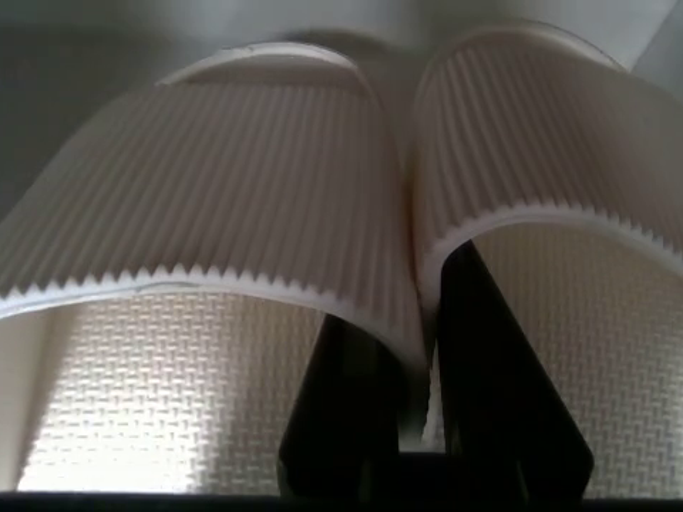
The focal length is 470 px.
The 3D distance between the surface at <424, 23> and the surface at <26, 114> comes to 194 millimeters.
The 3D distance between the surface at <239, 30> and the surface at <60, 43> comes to 80 millimeters.
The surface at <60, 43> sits 216 millimeters from the camera.
